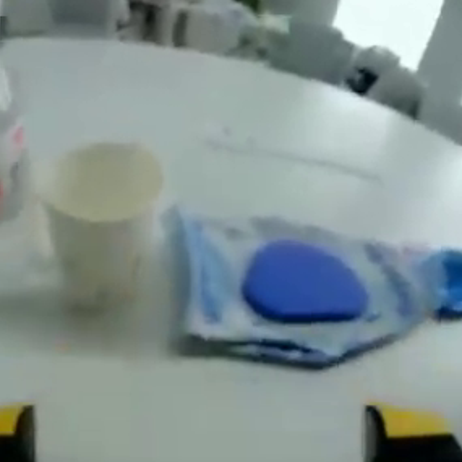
With a horizontal ruler's zero at the left edge of the photo, which has the smaller reading, the wipes pack or the paper cup?
the paper cup
If a person looks straight into the lens, is the paper cup on their right side relative to the wipes pack?
yes
Would the paper cup need a longer hook than the wipes pack to pull it in to the camera?
no
